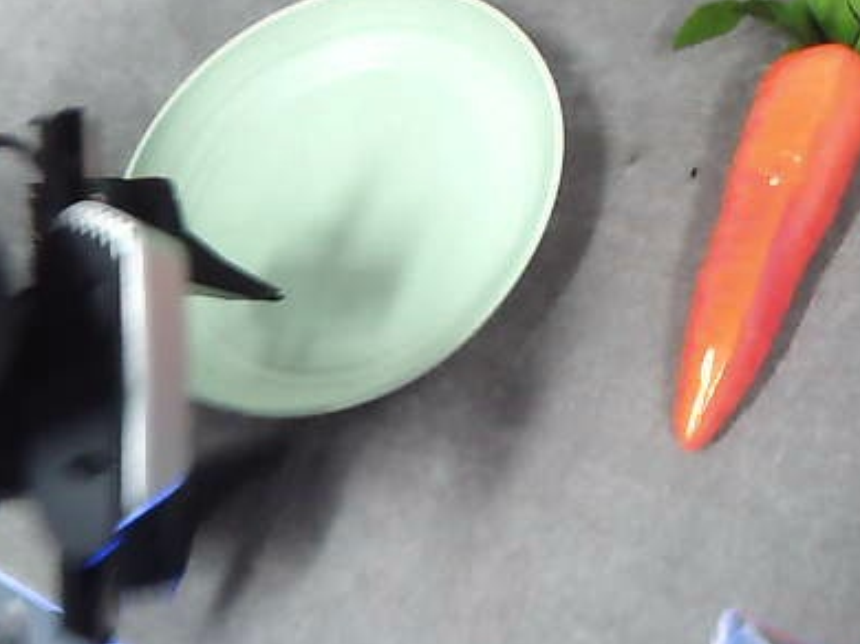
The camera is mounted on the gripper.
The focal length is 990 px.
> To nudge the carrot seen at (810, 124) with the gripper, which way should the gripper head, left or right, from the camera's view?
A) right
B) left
A) right
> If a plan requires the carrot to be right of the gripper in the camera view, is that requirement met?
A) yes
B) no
A) yes
